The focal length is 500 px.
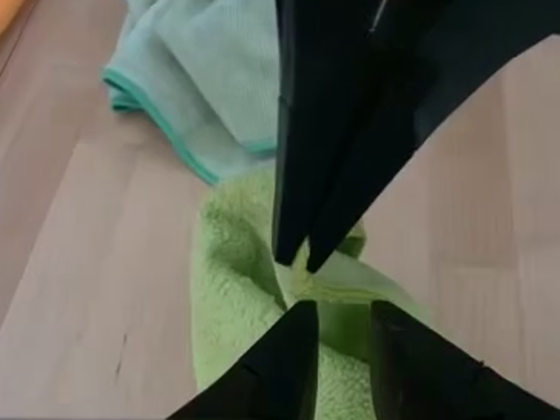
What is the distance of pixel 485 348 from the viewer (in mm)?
244

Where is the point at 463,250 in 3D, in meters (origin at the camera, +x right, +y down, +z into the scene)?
(0.102, 0.023, 0.274)

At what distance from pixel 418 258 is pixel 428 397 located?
0.701 ft

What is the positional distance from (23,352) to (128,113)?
0.170 m

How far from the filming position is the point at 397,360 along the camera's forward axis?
0.083 meters

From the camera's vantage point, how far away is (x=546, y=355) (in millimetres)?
239

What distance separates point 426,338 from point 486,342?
18.9 cm

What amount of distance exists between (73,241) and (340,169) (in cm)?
24.6

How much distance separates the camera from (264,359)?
75 millimetres

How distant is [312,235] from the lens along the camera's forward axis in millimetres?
109

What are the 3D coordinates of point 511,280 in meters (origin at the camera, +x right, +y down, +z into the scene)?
(0.125, 0.038, 0.262)

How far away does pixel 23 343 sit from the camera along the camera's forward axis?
27.3cm

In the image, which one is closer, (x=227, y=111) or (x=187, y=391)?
(x=187, y=391)

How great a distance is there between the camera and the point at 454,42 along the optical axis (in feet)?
0.294

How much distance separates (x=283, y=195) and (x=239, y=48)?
0.224 m

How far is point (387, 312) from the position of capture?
0.316ft

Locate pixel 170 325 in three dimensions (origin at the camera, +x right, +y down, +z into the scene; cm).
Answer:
(-5.9, 6.2, 27.0)

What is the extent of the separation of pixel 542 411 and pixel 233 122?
0.265 m

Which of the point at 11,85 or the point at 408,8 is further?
the point at 11,85

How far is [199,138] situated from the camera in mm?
321

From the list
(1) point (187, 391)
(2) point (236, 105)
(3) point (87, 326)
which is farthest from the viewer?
(2) point (236, 105)

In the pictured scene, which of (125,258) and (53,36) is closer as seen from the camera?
(125,258)

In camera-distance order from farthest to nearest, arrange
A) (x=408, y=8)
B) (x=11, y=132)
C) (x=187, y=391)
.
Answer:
(x=11, y=132)
(x=187, y=391)
(x=408, y=8)
